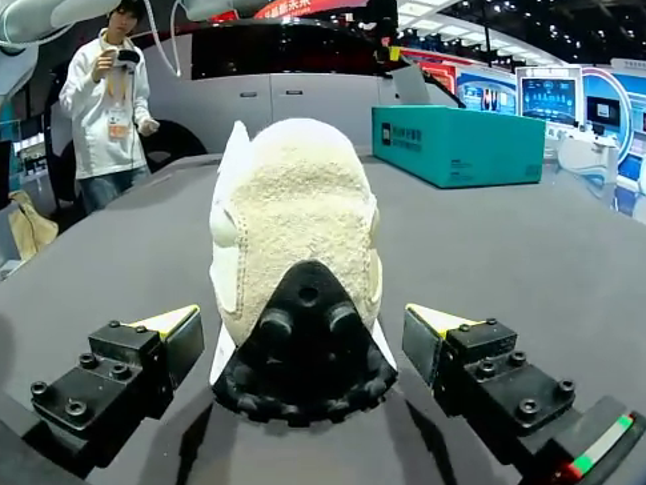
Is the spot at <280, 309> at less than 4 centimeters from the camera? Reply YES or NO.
NO

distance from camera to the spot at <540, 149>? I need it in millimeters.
around 455 millimeters

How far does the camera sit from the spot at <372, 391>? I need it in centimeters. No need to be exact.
around 11 centimeters

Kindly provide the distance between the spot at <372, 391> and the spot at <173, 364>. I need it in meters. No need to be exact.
around 0.08 meters

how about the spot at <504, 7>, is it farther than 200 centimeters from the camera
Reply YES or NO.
YES

